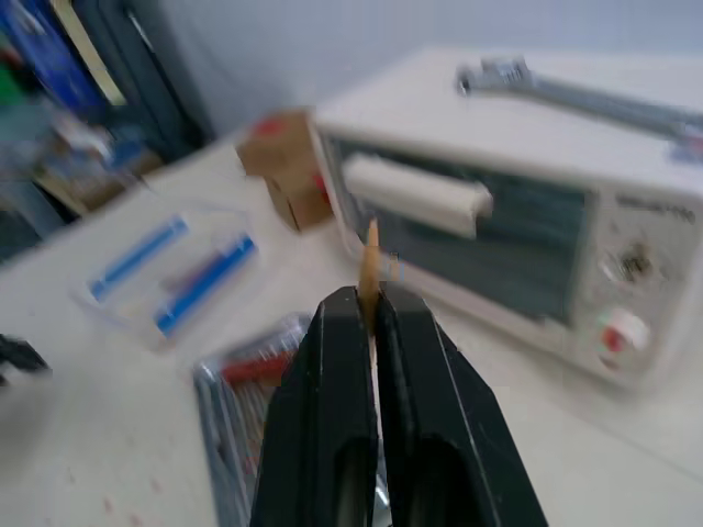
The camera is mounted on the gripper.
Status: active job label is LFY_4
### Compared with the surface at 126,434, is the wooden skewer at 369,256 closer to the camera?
Yes.

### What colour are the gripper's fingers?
Black

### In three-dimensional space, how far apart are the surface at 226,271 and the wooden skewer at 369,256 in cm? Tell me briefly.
Approximately 44.9 centimetres.

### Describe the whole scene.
A black gripper holds the end of a thin, light brown pointed stick above a pale work surface. Behind it is a white toaster oven with a wrench lying on top, next to small cardboard boxes. A clear container with blue clips and a flat plastic package are also on the surface, and the picture is rather blurry.

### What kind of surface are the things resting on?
A white tabletop or counter

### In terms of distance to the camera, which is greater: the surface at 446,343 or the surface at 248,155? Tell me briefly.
My answer is the surface at 248,155.

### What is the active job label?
LFY_4

